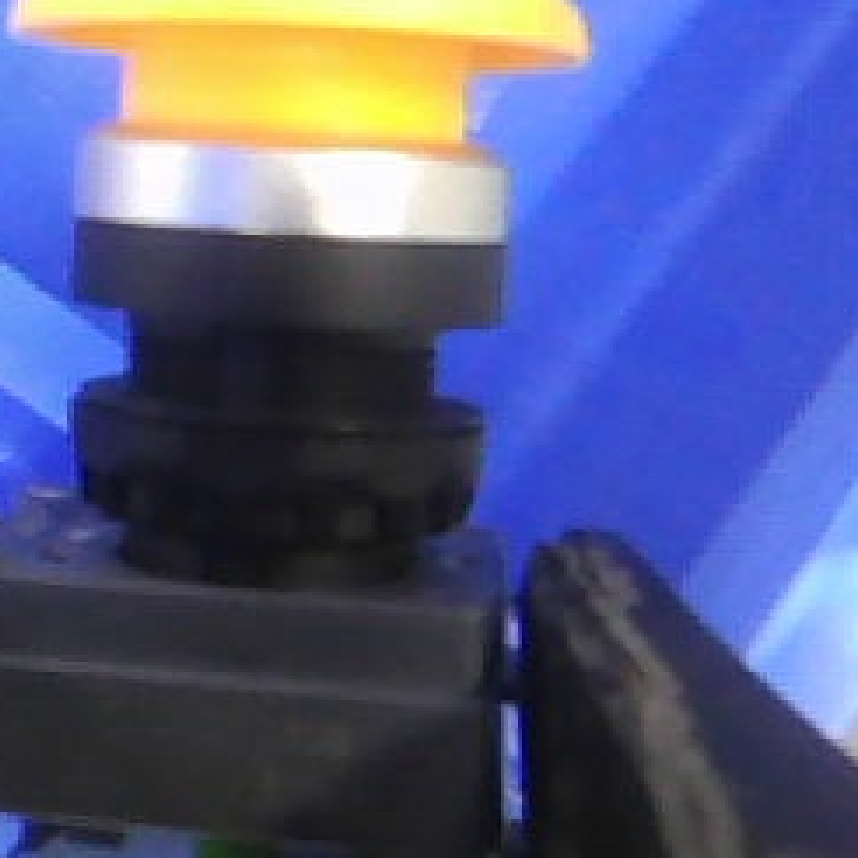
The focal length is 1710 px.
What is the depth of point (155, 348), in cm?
10.7
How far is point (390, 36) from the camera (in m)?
0.102
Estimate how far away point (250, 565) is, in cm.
10.4
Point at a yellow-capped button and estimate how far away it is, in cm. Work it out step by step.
Position in the image: (253, 40)
Edge pixels: (29, 36), (585, 49)
Span in the image = √((585 - 29)² + (49 - 36)²) = 556 px
True span ≈ 3.6 cm
Distance from the camera = focal length × true span / span in the image = 1710 × 3.6 / 556 = 11.1 cm
